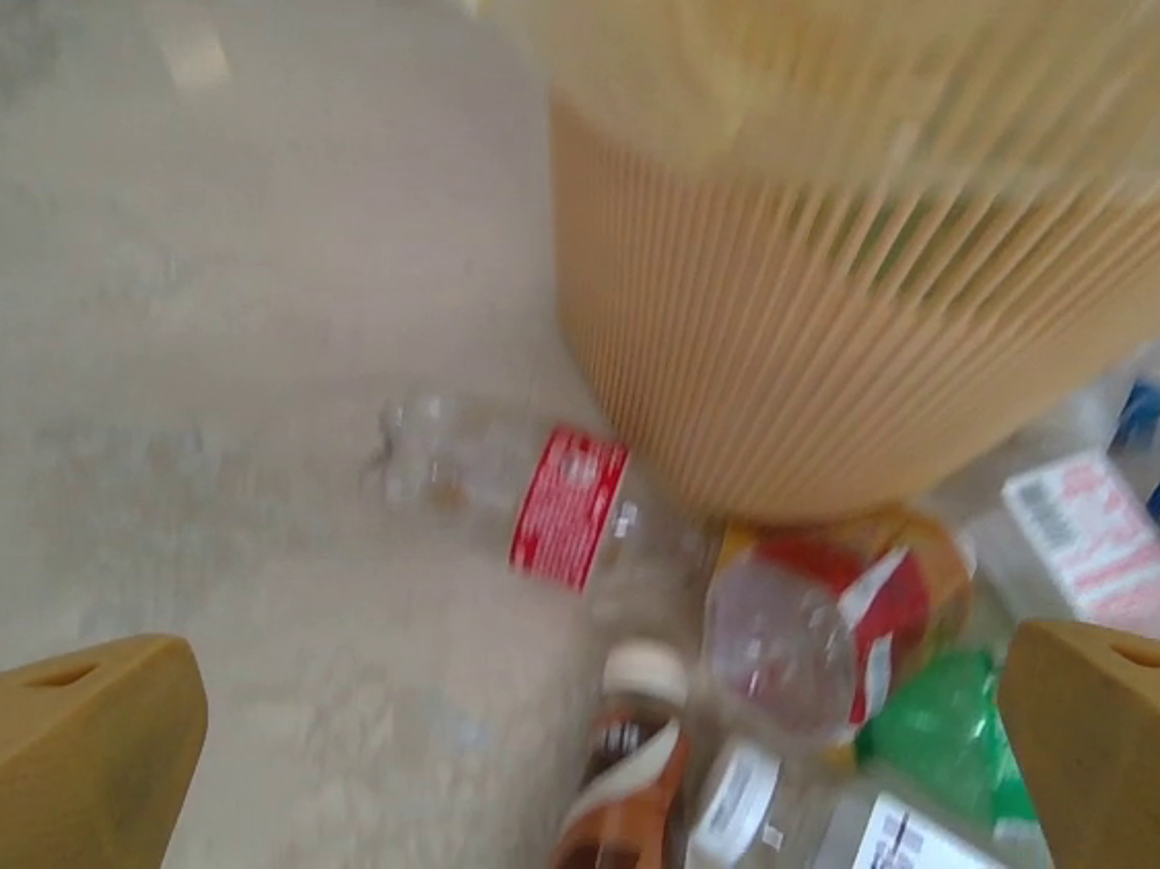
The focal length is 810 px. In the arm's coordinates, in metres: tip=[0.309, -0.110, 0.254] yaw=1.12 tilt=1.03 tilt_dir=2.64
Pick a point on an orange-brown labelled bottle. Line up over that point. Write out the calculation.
Orange-brown labelled bottle: pixel (625, 818)
Going straight down, the gripper lands at: (529, 815)
Offset right in the picture ~ 0.030 m
Offset up in the picture ~ -0.002 m
Picture right, in the arm's axes = (cos(yaw), sin(yaw)) = (cos(1.12), sin(1.12)) = (0.436, 0.900)
Picture up, in the arm's axes = (-sin(yaw), cos(yaw)) = (-0.900, 0.436)
Move = offset right * picture right + offset up * picture up = 0.030 * (0.436, 0.900) + (-0.002) * (-0.900, 0.436) = (0.015, 0.026) m
Goal = tip + move = (0.309, -0.110) + (0.015, 0.026) = (0.324, -0.084) m
Length of the move = sqrt(0.015**2 + 0.026**2) = 0.030 m
Lined up already (within 0.02 m)? 0.030 >= 0.02, so no
